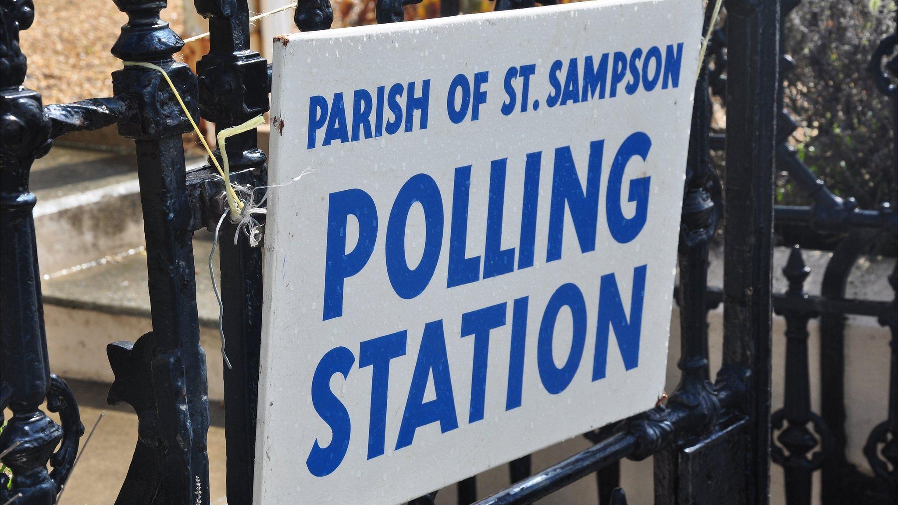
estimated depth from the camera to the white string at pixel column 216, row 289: 148.0 centimeters
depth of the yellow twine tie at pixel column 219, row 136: 151.1 centimeters
